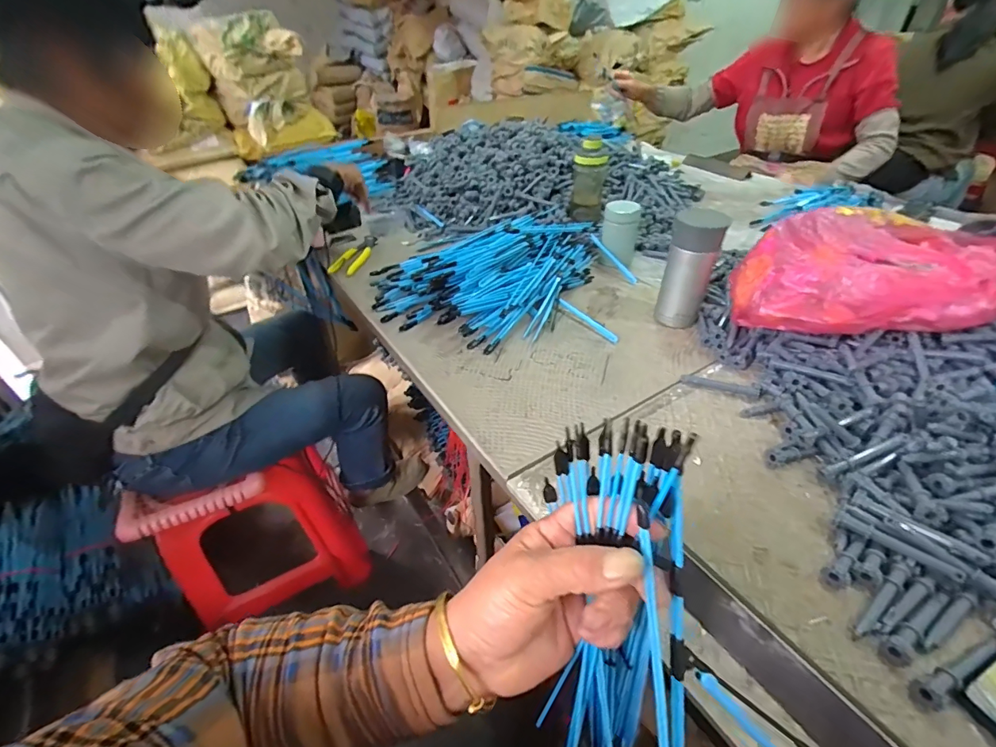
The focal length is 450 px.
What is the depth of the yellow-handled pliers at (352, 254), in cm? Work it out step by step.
Edge pixels: (332, 275), (373, 236)
Real size across the view ≈ 11.8 cm
Size in pixels = √((373 - 332)² + (275 - 236)²) = 57 px
Depth = focal length × real size / size in pixels = 450 × 11.8 / 57 = 93.2 cm
